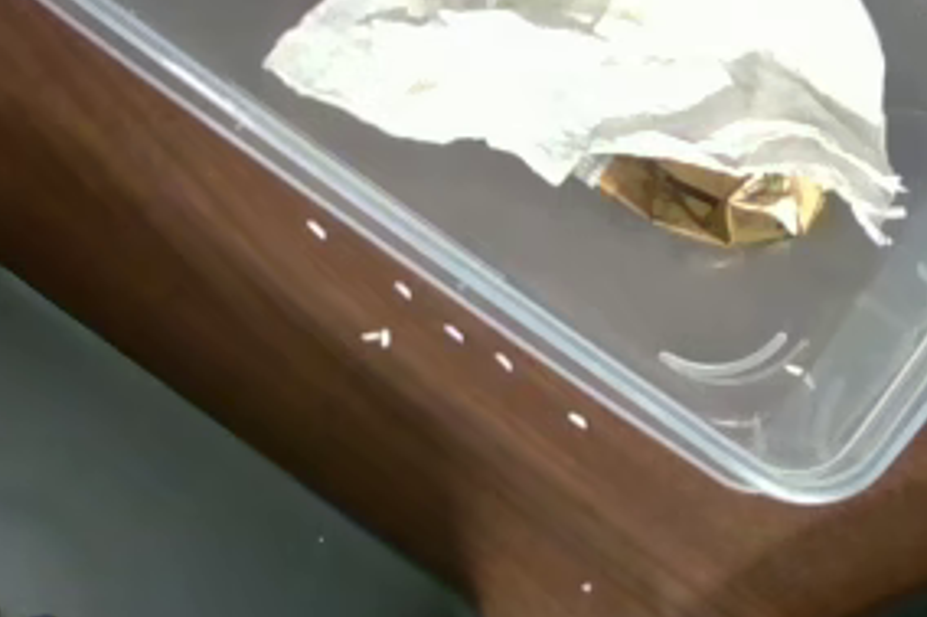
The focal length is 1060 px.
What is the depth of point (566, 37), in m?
0.28
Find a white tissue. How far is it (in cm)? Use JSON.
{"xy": [595, 11], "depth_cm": 29.2}
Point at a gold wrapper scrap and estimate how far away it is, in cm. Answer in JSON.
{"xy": [726, 210], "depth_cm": 29.9}
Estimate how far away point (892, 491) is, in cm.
32.3
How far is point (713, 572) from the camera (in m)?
0.32
